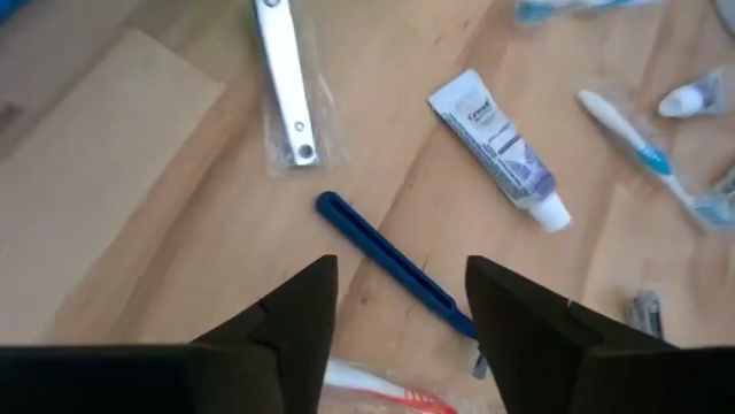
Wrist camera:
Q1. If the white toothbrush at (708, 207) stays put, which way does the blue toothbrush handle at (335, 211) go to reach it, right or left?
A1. right

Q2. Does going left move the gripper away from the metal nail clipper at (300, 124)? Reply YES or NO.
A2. NO

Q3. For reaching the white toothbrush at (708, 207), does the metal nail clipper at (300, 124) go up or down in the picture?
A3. down

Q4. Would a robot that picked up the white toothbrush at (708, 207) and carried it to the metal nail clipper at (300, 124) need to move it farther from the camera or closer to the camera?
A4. closer

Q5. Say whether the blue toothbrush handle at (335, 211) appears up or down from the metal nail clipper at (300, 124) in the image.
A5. down

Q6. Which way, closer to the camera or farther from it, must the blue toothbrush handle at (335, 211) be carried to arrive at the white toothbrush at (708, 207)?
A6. farther

